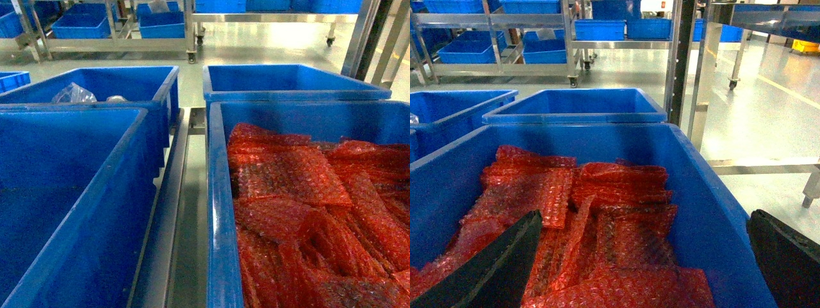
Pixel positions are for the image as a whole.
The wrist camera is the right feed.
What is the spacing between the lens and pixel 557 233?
32.6 cm

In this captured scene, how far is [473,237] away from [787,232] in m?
0.303

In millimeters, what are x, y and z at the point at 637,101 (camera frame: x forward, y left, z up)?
(852, -61, 193)

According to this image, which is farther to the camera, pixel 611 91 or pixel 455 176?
pixel 611 91

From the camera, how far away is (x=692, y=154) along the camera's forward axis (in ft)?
1.111

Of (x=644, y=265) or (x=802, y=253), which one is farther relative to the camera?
(x=644, y=265)

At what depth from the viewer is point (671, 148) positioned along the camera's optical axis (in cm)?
42.9

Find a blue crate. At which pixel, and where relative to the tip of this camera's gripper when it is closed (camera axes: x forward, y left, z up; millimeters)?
(711, 211), offset (144, -79, -28)

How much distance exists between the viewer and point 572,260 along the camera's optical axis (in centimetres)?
26.4

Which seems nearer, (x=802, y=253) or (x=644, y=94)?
(x=802, y=253)

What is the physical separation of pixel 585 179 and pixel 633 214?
0.093 meters

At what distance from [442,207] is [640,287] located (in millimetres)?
272

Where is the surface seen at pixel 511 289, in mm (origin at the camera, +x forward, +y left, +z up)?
(76, 33, -39)

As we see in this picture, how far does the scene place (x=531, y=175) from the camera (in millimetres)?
404

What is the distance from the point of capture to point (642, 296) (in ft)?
0.688

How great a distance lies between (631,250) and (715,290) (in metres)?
0.109

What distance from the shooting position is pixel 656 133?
481 mm

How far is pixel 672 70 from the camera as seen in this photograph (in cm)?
72.1
